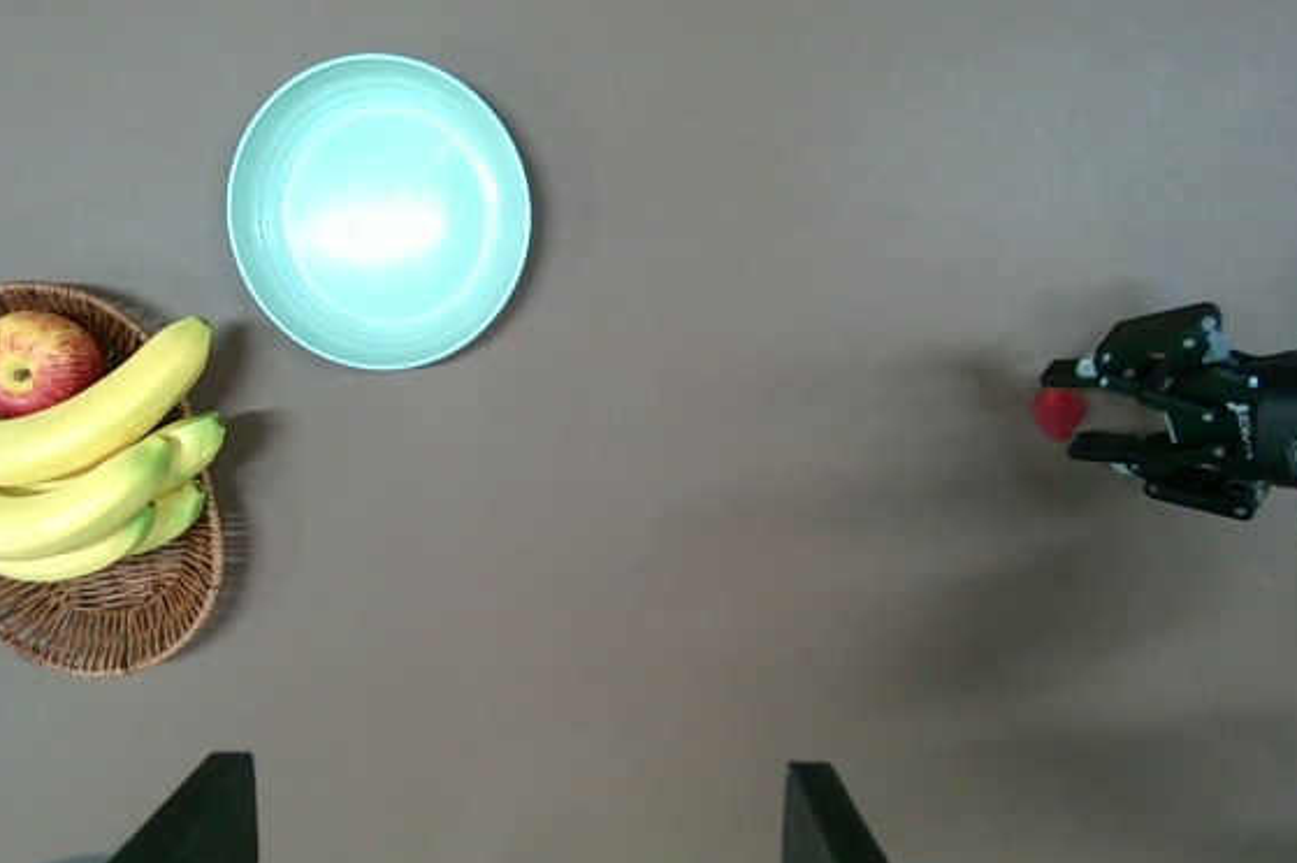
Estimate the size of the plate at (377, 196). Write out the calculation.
Physical size ≈ 19.8 cm
Edges: (379, 54), (379, 367)
Size in the image = 367 − 54 = 313 px
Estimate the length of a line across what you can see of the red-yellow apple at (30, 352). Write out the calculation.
Physical size ≈ 6.1 cm
Edges: (17, 312), (48, 405)
Size in the image = √((48 − 17)² + (405 − 312)²) = 98 px
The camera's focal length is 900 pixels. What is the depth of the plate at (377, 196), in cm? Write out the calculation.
Depth = focal length × physical size / size in the image = 900 × 19.8 / 313 = 56.9 cm
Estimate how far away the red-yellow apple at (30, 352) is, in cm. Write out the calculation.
Depth = focal length × physical size / size in the image = 900 × 6.1 / 98 = 56.0 cm
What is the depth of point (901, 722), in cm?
67.0
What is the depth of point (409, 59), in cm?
56.1
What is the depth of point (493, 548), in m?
0.650
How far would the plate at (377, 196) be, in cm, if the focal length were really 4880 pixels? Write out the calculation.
Depth = focal length × physical size / size in the image = 4880 × 19.8 / 313 = 308.7 cm
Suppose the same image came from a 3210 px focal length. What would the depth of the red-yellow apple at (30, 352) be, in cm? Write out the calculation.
Depth = focal length × physical size / size in the image = 3210 × 6.1 / 98 = 199.8 cm
